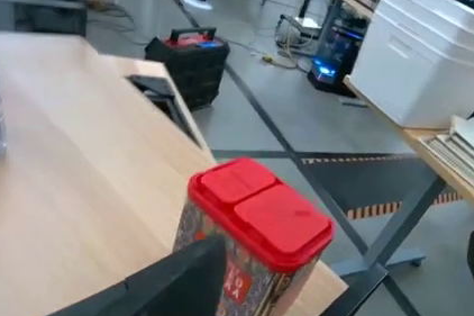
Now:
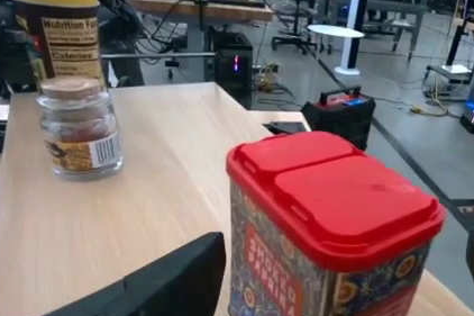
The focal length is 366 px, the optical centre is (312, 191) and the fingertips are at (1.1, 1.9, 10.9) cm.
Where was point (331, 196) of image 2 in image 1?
[273, 224]
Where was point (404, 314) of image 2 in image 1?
[302, 286]
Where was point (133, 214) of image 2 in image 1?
[41, 203]
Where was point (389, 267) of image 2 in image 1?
[305, 264]
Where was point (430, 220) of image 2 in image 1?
[329, 235]
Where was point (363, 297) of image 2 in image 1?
[291, 283]
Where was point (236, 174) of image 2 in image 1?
[199, 201]
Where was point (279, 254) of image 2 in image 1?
[232, 258]
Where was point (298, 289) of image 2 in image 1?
[246, 280]
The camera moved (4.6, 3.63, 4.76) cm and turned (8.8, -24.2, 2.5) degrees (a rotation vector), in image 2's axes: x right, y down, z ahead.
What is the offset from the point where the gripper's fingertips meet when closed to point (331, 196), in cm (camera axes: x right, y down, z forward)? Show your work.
Match in image 1: (273, 224)
Lens distortion: small
With the camera's turn undone = (273, 224) rotated by (-8.8, 24.2, -2.5) degrees = (436, 284)
Parallax in x = 436 - 331 = 105 px
Pixels from centre = 436 - 312 = 124 px
Depth = (focal length × move right - pixels from centre × move ahead) / parallax = (366 × 4.6 - 124 × 4.76) / 105 = (1683.6 - 590.24) / 105 = 1093.36 / 105 = 10.4 cm
Right of the camera = (x - centre x) × depth / focal length = (331 - 312) × 10.4 / 366 = 0.5 cm
Down from the camera = (y - centre y) × depth / focal length = (196 - 191) × 10.4 / 366 = 0.1 cm
Offset = (right, down, depth) - fingertips = (0.5, 0.1, 10.4) - (1.1, 1.9, 10.9) = (-0.6, -1.8, -0.5) cm
If I closed now, would that point be between the fingertips? maybe
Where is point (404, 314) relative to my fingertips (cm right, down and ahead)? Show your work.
Match in image 1: (302, 286)
Lens distortion: small
With the camera's turn undone = (302, 286) rotated by (-8.8, 24.2, -2.5) degrees = (476, 358)
Parallax in x = 476 - 404 = 72 px
Pixels from centre = 476 - 312 = 164 px
Depth = (focal length × move right - pixels from centre × move ahead) / parallax = (366 × 4.6 - 164 × 4.76) / 72 = (1683.6 - 780.64) / 72 = 902.96 / 72 = 12.5 cm
Right of the camera = (x - centre x) × depth / focal length = (404 - 312) × 12.5 / 366 = 3.1 cm
Down from the camera = (y - centre y) × depth / focal length = (314 - 191) × 12.5 / 366 = 4.2 cm
Offset = (right, down, depth) - fingertips = (3.1, 4.2, 12.5) - (1.1, 1.9, 10.9) = (2.0, 2.3, 1.6) cm
If I closed now, would that point be between the fingertips? no
